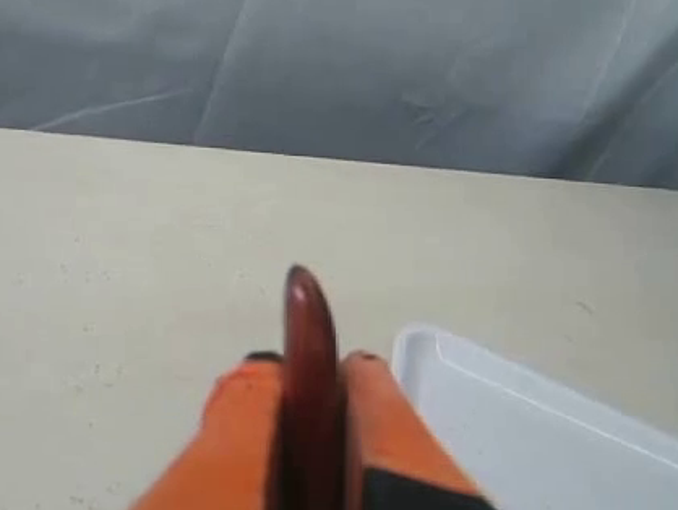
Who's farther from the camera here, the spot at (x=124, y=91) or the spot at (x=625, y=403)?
the spot at (x=124, y=91)
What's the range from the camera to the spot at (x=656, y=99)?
37 in
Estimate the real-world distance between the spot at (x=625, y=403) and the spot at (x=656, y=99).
23 in
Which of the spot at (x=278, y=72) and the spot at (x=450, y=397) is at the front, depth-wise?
the spot at (x=450, y=397)
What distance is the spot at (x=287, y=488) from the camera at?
3 in
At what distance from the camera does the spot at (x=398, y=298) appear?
19 in
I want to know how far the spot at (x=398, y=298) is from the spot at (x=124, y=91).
11 in
